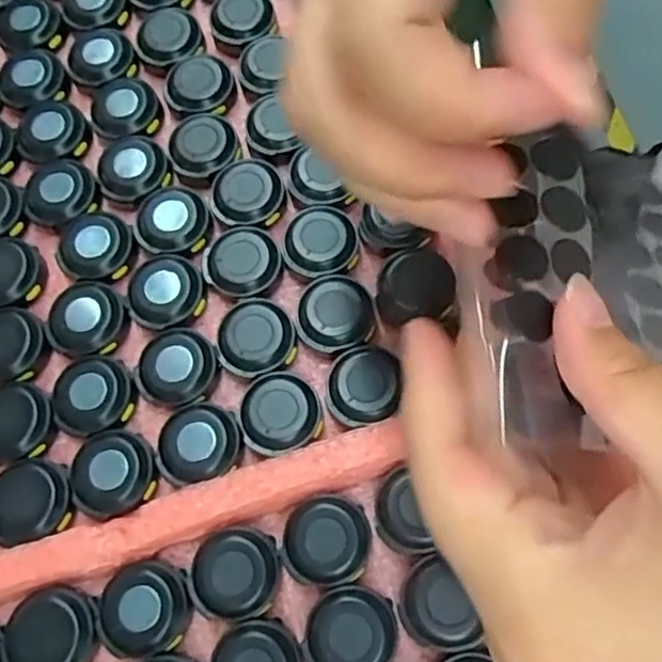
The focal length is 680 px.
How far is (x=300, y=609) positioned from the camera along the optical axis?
0.23 metres

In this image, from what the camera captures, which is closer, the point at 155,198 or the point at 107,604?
the point at 107,604

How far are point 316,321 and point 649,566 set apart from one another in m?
0.15

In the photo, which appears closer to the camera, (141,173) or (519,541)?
(519,541)

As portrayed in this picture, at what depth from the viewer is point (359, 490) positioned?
242 millimetres

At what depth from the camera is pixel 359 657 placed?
21.5 cm

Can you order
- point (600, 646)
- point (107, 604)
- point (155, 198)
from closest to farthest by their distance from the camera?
point (600, 646) → point (107, 604) → point (155, 198)

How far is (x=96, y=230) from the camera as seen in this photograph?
10.62 inches

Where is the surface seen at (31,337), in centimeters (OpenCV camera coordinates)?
(-11.5, 0.3, 26.0)

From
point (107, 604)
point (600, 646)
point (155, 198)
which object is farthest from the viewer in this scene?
point (155, 198)

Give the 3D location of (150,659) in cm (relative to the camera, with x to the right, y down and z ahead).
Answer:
(-5.9, 10.6, 22.0)

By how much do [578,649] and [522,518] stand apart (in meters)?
0.03

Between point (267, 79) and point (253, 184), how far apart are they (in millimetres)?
51

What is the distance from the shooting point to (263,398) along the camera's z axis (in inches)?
9.59

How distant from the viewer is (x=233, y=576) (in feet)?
0.74

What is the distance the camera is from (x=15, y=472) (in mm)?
243

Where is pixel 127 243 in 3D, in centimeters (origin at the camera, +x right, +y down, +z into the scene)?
(-8.2, -3.5, 27.5)

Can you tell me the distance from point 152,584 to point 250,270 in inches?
4.59

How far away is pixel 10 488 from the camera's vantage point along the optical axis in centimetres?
24.1

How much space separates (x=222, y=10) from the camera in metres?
0.30

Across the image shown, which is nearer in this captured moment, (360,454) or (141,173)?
(360,454)

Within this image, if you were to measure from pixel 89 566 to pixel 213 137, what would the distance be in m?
0.17

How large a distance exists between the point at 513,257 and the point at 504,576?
0.260ft
